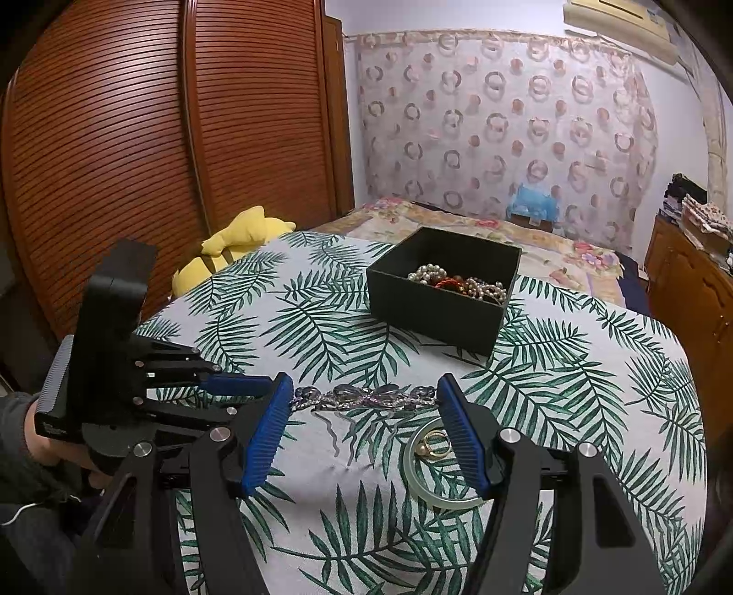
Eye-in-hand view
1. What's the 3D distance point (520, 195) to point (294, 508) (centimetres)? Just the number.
213.5
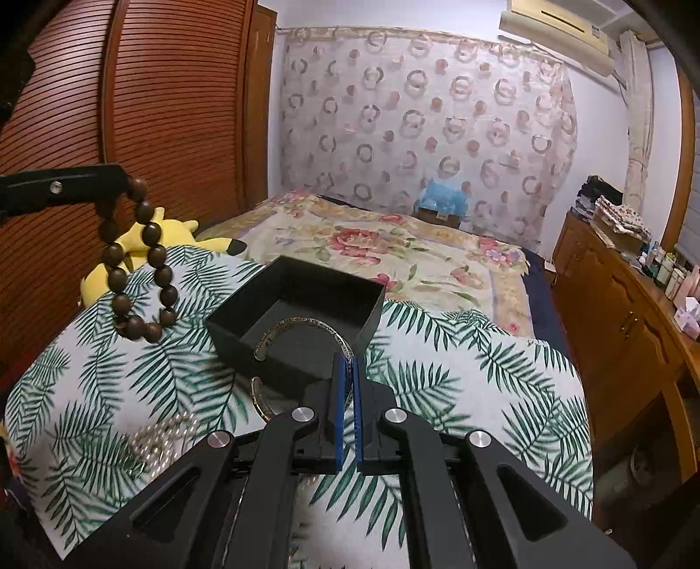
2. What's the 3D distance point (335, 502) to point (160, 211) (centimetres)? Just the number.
82.2
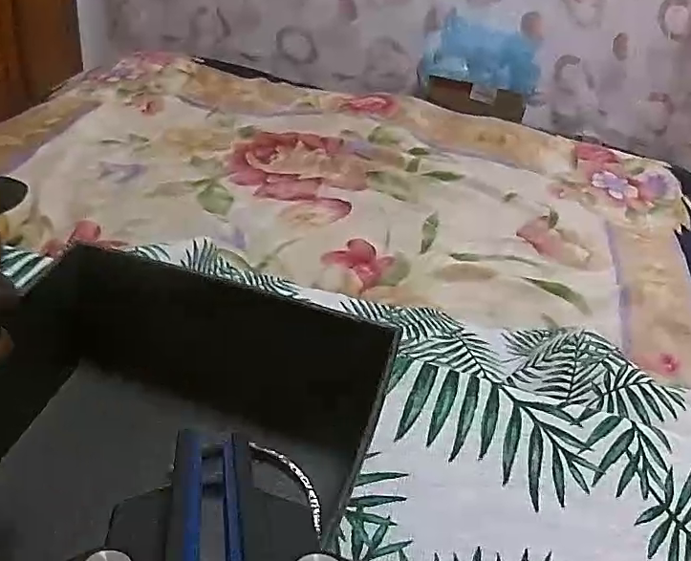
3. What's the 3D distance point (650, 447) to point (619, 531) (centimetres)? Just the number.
5.0
